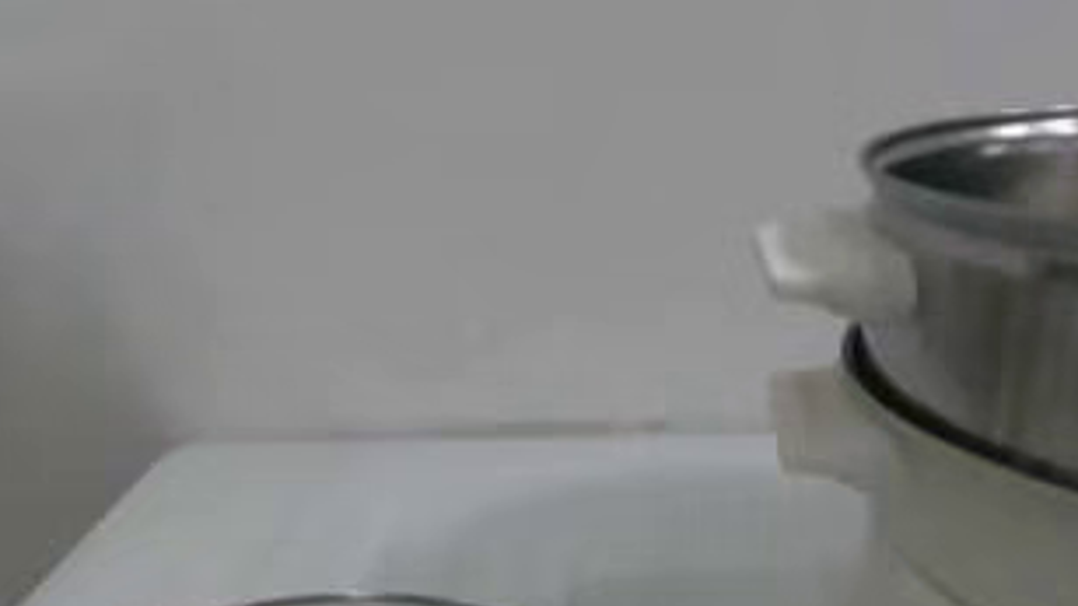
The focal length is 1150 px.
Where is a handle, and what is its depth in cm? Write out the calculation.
Position in the image: (827, 257)
Edges: (761, 266), (911, 266)
Span in pixels = 911 − 761 = 150 px
Physical span ≈ 4.8 cm
Distance = focal length × physical span ÷ span in pixels = 1150 × 4.8 ÷ 150 = 36.8 cm
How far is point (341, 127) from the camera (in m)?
0.70
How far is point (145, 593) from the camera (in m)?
0.58
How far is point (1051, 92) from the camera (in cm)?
67.0
